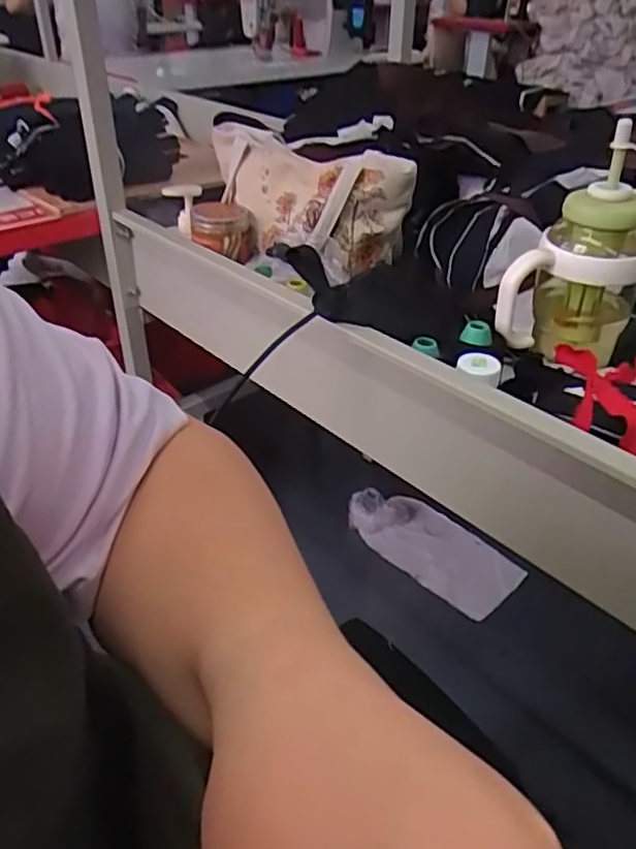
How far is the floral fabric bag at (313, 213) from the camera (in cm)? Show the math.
Endpoints: (211, 141), (416, 181)
Actual size ≈ 25.5 cm
Size in pixels = √((416 − 211)² + (181 − 141)²) = 209 px
Focal length ≈ 670 px
Depth = focal length × actual size ÷ size in pixels = 670 × 25.5 ÷ 209 = 81.7 cm
